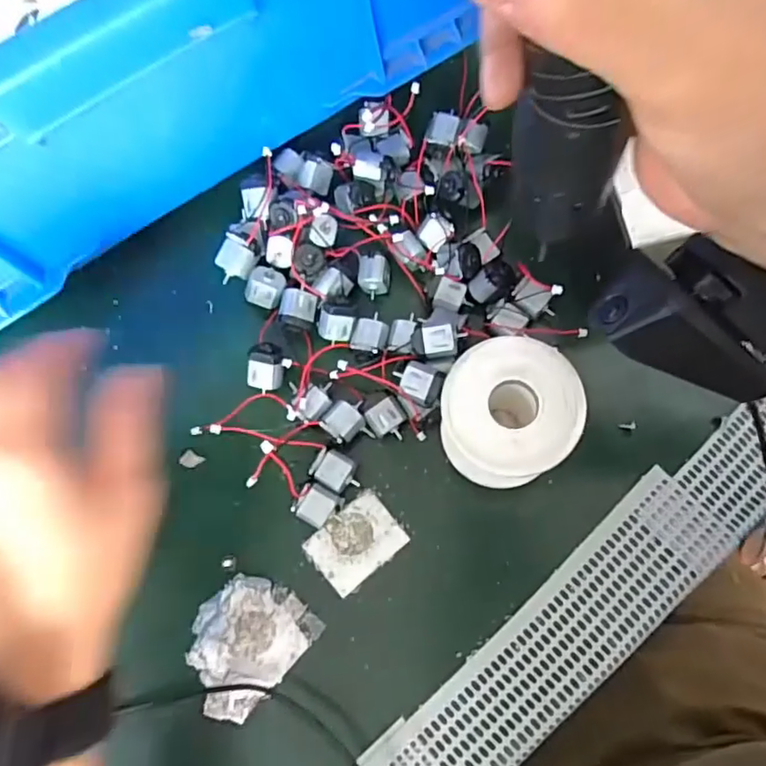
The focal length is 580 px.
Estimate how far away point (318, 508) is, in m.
0.296
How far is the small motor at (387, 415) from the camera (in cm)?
31.4
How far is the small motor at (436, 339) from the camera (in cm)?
31.1
